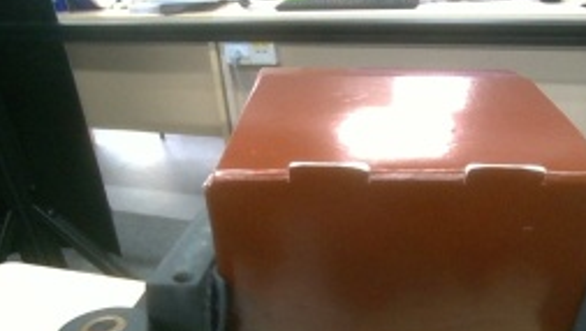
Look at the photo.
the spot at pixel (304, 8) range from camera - 61.0 in
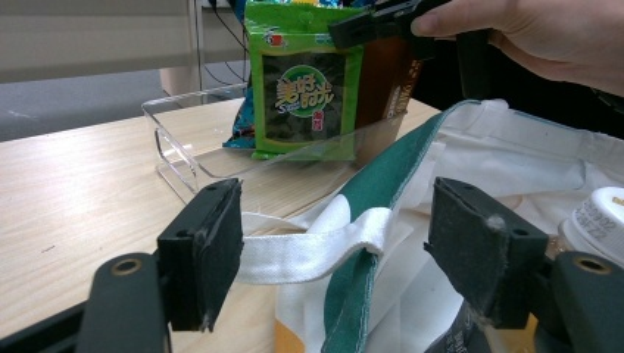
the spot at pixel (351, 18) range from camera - 11.1 in
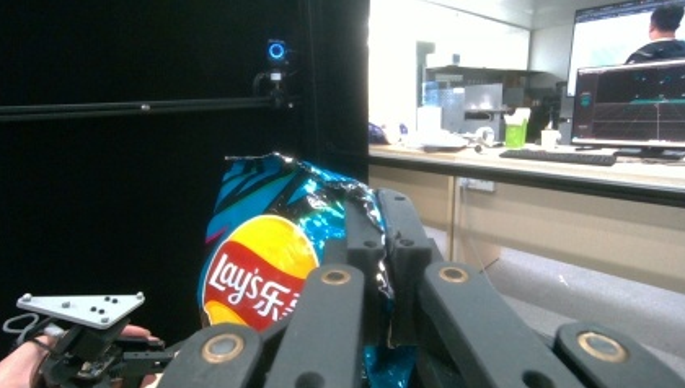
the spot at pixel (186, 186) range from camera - 51.8 in
